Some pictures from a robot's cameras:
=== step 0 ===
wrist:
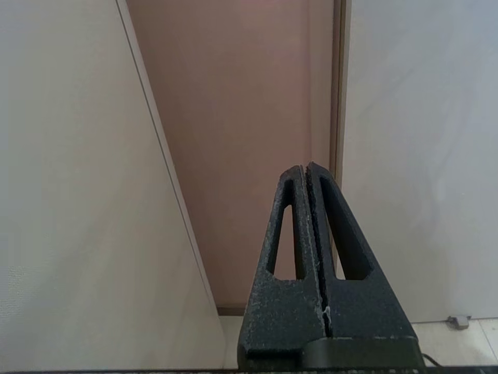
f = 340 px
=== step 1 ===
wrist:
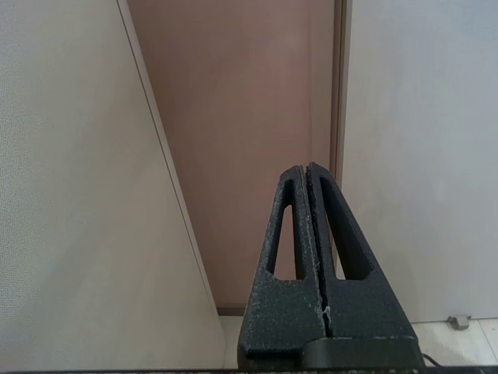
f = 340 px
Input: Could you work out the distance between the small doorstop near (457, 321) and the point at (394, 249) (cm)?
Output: Around 29.8 cm.
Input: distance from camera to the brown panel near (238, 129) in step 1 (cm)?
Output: 62.7 cm.
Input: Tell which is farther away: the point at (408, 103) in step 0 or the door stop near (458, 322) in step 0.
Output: My answer is the door stop near (458, 322) in step 0.
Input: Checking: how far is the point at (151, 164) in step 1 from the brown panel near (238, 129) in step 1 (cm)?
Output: I get 21.6 cm.
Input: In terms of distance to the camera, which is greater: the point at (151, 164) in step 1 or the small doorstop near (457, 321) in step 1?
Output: The small doorstop near (457, 321) in step 1 is deeper.
